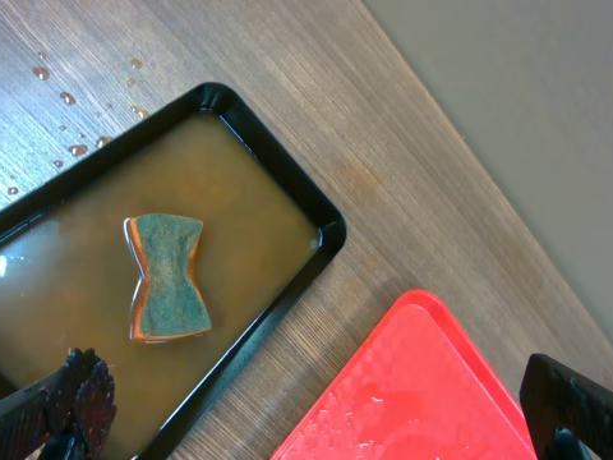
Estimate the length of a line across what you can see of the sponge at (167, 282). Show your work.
Real size ≈ 9.1 cm
Edge pixels: (163, 215), (171, 339)
Apparent size = √((171 - 163)² + (339 - 215)²) = 124 px
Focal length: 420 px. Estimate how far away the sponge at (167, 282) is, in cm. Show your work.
Distance from the camera = focal length · real size / apparent size = 420 · 9.1 / 124 = 30.8 cm
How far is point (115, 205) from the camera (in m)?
0.322
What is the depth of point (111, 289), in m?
0.307
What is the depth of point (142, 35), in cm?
37.5
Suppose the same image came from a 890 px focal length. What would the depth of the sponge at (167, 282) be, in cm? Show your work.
Distance from the camera = focal length · real size / apparent size = 890 · 9.1 / 124 = 65.3 cm
